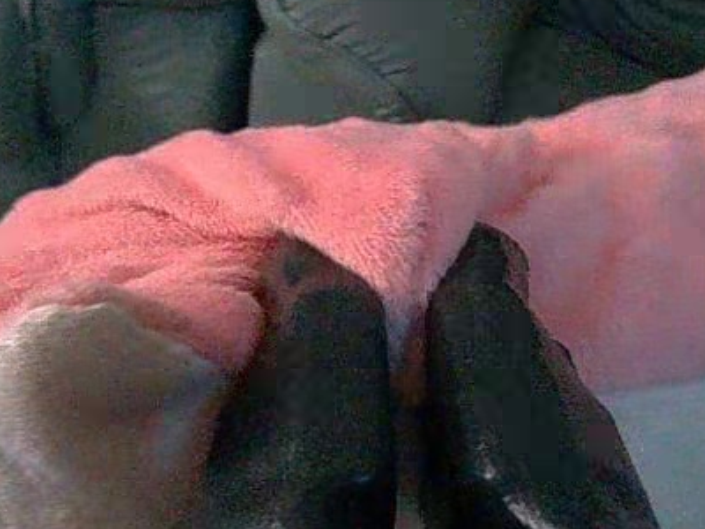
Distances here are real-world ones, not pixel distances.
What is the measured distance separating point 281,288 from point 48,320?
2.5 centimetres

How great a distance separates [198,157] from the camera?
0.387ft

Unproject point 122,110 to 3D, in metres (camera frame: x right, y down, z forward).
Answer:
(-0.240, -0.161, 0.737)

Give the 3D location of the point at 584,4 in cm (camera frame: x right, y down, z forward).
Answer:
(30.2, -33.9, 92.3)

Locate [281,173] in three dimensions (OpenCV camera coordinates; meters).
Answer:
(-0.011, -0.014, 0.107)

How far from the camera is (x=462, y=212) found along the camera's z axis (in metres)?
0.091

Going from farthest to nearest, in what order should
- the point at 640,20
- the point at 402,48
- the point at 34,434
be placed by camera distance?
the point at 640,20 → the point at 402,48 → the point at 34,434

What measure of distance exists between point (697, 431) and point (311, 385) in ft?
0.238

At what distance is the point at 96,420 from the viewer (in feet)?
0.210

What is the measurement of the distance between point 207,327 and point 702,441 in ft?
0.256

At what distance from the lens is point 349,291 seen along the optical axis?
0.076 metres

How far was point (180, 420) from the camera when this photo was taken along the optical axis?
70 mm

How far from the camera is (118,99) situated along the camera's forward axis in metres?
0.730

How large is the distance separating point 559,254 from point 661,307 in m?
0.017

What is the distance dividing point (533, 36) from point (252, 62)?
0.389 metres

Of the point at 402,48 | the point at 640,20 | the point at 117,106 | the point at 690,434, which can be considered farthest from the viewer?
the point at 640,20

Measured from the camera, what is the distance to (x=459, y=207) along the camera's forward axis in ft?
0.299

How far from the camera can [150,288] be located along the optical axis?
0.082 metres

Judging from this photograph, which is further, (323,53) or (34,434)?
(323,53)

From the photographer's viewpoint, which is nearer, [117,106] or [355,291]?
[355,291]

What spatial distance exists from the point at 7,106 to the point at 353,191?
0.741m

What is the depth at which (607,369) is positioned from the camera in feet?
0.347

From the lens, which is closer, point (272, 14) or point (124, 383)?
point (124, 383)
